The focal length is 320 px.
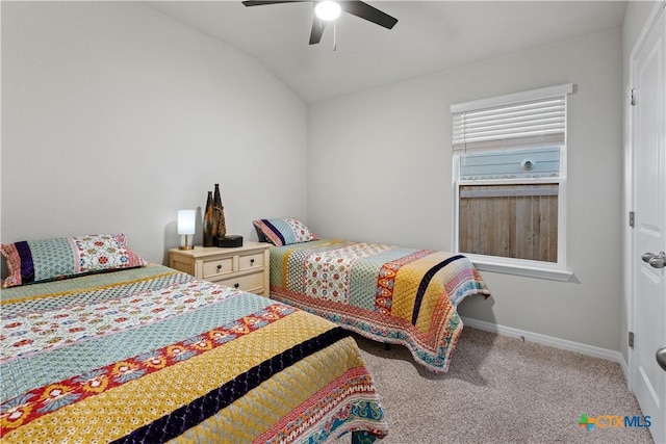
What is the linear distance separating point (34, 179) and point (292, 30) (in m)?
2.41

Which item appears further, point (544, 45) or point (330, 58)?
point (330, 58)

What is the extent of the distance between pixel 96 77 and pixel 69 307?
1852mm

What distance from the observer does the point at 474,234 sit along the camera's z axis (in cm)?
325

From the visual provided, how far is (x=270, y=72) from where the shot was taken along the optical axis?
381cm

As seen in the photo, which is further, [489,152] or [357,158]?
[357,158]

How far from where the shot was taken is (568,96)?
2.62 meters

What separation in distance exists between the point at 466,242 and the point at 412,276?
123 centimetres

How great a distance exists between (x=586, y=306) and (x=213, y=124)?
3.68 meters

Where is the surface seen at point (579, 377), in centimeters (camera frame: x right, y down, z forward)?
(169, 107, 222)

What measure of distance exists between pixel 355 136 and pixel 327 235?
1.28 m

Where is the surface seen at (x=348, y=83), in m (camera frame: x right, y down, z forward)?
(0.17, -1.60, 3.73)

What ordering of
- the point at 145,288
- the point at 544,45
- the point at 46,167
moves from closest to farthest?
the point at 145,288 → the point at 46,167 → the point at 544,45

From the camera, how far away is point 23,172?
2139 mm

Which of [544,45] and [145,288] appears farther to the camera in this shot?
[544,45]

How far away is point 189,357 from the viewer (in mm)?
1048

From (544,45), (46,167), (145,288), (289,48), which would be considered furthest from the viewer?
(289,48)

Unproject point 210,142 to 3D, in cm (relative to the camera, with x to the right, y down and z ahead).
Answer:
(-122, -79, 322)

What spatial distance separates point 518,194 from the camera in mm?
3000

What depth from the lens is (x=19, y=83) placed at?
6.92 ft

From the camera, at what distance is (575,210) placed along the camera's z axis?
2.61 m

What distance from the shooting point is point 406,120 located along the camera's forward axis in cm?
348

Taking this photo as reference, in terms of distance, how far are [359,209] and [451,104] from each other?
1.49 m
